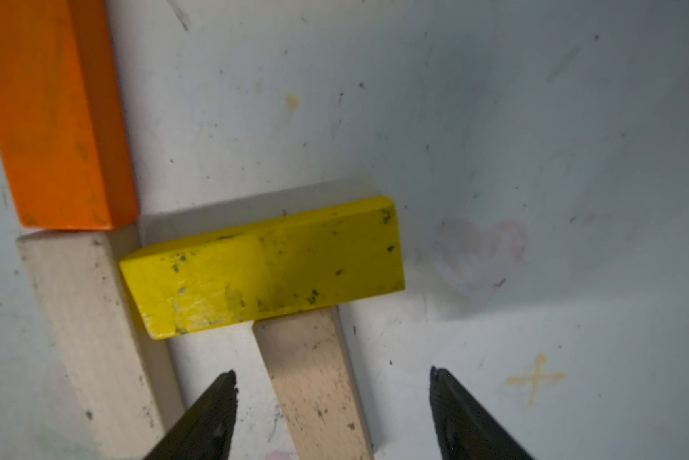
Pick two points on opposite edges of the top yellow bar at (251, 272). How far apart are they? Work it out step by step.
Real size: about 9.0 cm
Opposite edges: (133, 297), (399, 242)
Apparent size = sqrt((399 - 133)^2 + (297 - 242)^2) = 272 px
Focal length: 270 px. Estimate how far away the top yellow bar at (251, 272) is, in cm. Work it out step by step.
Distance = focal length * real size / apparent size = 270 * 9.0 / 272 = 8.9 cm
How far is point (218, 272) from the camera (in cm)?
9.0
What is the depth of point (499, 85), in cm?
8.9
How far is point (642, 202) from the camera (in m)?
0.101
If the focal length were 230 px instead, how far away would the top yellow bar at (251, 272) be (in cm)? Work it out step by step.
Distance = focal length * real size / apparent size = 230 * 9.0 / 272 = 7.6 cm
